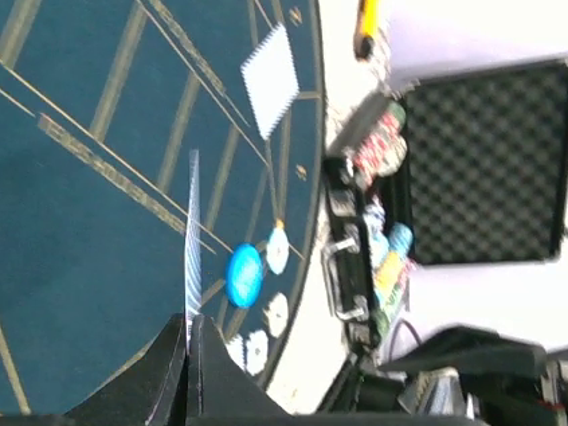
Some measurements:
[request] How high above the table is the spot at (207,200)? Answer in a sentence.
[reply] The spot at (207,200) is 0 millimeters above the table.
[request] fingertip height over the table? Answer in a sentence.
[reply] The tool tip's height over the table is 126 millimeters.
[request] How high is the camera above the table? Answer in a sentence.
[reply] The camera is 207 millimeters above the table.
